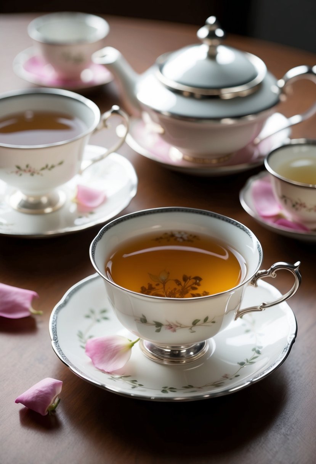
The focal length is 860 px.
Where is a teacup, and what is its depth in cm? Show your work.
Location: (182, 315)
Opposite edges: (105, 283), (299, 279)
Apparent size = √((299 - 105)² + (283 - 279)²) = 194 px
Actual size ≈ 11.8 cm
Distance = focal length · actual size / apparent size = 860 · 11.8 / 194 = 52.3 cm
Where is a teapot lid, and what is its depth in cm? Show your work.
Location: (211, 67)
Opposite edges: (156, 63), (266, 71)
Apparent size = √((266 - 156)² + (71 - 63)²) = 110 px
Actual size ≈ 9.7 cm
Distance = focal length · actual size / apparent size = 860 · 9.7 / 110 = 75.8 cm
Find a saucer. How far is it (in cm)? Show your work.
Location: (173, 381)
Opposite edges: (53, 340), (288, 353)
Apparent size = √((288 - 53)² + (353 - 340)²) = 235 px
Actual size ≈ 14.6 cm
Distance = focal length · actual size / apparent size = 860 · 14.6 / 235 = 53.4 cm
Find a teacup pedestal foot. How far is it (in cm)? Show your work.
Location: (174, 352)
Opposite edges: (142, 352), (206, 352)
Apparent size = 206 - 142 = 64 px
Actual size ≈ 3.9 cm
Distance = focal length · actual size / apparent size = 860 · 3.9 / 64 = 52.4 cm
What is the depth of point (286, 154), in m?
0.71
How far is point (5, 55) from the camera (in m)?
1.01
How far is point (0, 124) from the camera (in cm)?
72.6
